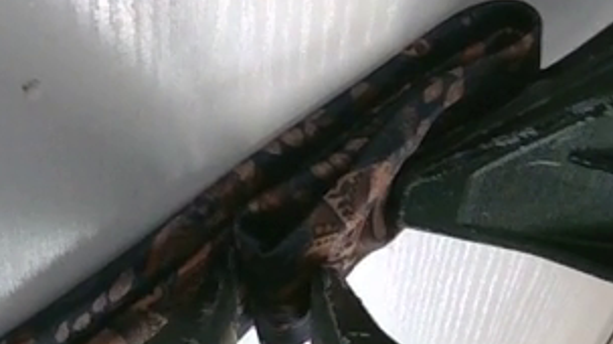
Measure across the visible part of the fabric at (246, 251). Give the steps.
True size: about 3.5 cm
Edge pixels: (204, 191), (306, 335)
Size in the image = sqrt((306 - 204)^2 + (335 - 191)^2) = 176 px
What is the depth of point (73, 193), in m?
0.127
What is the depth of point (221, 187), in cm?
14.3
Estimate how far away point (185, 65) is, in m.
0.125
